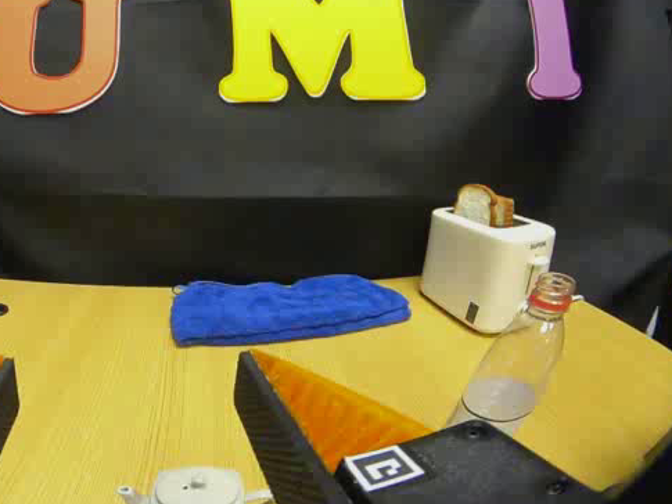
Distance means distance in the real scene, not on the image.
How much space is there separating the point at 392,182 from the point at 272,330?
328 millimetres

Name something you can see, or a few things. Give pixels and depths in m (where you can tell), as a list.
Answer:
- teapot [197,503]
- worktop [93,367]: 0.439 m
- water bottle [516,353]

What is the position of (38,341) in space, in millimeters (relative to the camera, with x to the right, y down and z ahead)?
(-358, 146, 460)

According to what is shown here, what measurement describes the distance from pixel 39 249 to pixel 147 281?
202mm

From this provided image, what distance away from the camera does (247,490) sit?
307mm

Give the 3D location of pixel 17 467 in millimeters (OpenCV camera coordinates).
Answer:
(-226, 222, 260)

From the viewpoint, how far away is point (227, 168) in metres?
0.658

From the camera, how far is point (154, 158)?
24.81 inches

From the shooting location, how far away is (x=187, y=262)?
695 mm

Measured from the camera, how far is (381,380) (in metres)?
0.498

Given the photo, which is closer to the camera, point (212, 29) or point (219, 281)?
point (212, 29)

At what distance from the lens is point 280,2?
60.9cm

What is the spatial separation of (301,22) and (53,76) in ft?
1.421

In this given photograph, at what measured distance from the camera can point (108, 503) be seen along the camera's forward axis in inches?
10.26

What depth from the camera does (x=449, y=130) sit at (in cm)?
71.2

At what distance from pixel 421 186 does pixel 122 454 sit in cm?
60.6

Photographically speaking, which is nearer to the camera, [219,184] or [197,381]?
[197,381]
